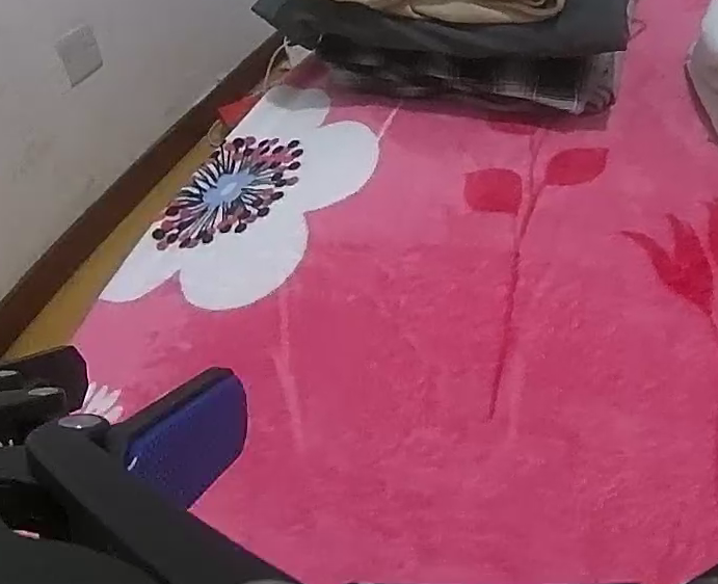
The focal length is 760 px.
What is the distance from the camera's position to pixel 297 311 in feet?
1.54

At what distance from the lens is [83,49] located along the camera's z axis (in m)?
1.24

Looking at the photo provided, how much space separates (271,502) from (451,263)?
0.615ft

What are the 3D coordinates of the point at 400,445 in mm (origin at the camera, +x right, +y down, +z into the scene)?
(20, 78, 390)

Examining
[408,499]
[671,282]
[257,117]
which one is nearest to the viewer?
[408,499]

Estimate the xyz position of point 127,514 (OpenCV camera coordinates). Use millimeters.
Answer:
(-24, 23, 75)

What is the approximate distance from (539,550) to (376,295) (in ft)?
0.63

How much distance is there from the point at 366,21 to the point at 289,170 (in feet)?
0.42

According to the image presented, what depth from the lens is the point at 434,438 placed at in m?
0.39

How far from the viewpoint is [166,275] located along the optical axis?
529 mm

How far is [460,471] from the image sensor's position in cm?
37.2

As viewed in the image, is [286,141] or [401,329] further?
[286,141]

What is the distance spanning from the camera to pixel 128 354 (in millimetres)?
479

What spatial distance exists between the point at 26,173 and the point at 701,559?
117.2cm

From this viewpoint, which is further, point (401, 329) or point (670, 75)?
point (670, 75)

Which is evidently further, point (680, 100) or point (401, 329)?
point (680, 100)

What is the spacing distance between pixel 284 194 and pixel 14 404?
16.38 inches

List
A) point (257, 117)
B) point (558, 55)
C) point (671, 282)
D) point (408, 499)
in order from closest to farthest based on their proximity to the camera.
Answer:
point (408, 499), point (671, 282), point (558, 55), point (257, 117)

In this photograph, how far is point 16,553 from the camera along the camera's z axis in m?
0.07

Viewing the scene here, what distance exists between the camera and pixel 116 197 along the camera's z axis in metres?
1.39

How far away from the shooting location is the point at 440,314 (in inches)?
17.63

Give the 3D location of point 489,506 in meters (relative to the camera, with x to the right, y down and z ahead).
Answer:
(0.059, 0.103, 0.355)

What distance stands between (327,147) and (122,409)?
26.4 cm
